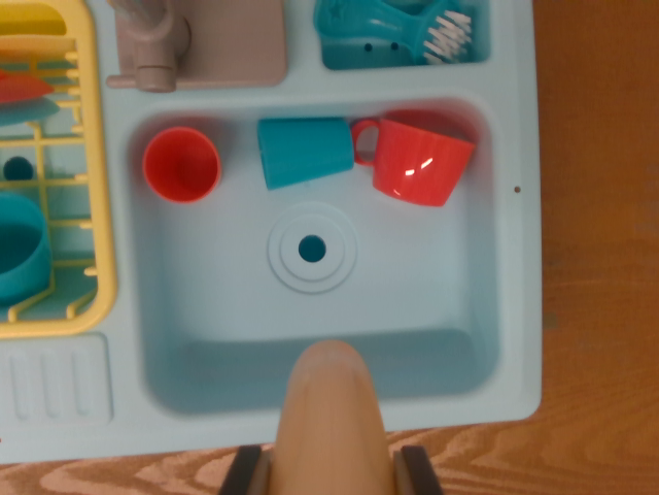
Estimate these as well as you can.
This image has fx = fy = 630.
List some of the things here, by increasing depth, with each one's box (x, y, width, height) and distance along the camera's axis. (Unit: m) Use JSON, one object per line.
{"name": "grey toy faucet", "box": [108, 0, 82, 93], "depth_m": 0.276}
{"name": "red plate", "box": [0, 70, 54, 34], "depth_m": 0.308}
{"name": "yellow dish rack", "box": [0, 0, 117, 338], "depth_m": 0.326}
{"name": "teal scrub brush", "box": [315, 0, 157, 65], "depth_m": 0.349}
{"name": "red cup", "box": [351, 119, 124, 87], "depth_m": 0.358}
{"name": "teal cup", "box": [257, 119, 97, 71], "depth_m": 0.369}
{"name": "teal cup", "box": [0, 193, 51, 113], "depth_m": 0.375}
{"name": "red cup", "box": [142, 127, 79, 76], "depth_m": 0.392}
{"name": "light blue toy sink", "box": [0, 0, 542, 462], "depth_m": 0.407}

